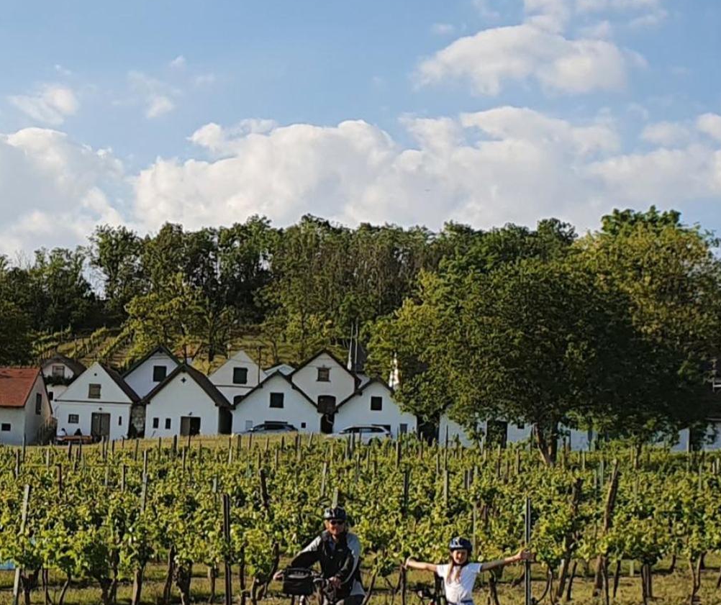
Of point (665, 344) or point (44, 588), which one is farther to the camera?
point (665, 344)

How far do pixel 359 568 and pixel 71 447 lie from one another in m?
35.1

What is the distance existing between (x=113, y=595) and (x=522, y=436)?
44.0 meters

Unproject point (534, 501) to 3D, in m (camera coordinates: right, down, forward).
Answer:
(3.37, 3.85, 24.63)

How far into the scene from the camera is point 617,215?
2694 inches

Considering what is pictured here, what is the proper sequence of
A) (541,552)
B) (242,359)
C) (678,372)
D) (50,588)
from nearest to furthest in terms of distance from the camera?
(541,552)
(50,588)
(678,372)
(242,359)

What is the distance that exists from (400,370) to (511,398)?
24.1 metres

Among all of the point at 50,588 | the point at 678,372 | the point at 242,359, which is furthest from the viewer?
the point at 242,359

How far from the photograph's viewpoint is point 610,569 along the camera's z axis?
81.1ft

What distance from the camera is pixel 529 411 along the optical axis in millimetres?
44262

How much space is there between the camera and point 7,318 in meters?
77.5

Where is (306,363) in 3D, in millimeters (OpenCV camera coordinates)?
(-2896, 3312, 68909)

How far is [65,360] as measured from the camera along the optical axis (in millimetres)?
71385

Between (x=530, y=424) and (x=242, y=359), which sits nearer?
(x=530, y=424)

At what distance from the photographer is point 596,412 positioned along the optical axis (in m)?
44.2

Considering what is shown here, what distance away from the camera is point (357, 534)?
17.0 meters

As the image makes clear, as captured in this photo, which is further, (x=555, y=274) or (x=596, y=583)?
(x=555, y=274)

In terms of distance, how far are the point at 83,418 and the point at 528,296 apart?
27548mm

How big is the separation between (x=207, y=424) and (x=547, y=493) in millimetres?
38284

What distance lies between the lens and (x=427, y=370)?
4979 centimetres

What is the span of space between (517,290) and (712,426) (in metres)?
15.0

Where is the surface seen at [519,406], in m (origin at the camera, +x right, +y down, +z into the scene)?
(5.53, 3.60, 44.23)

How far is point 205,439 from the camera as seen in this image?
187 ft
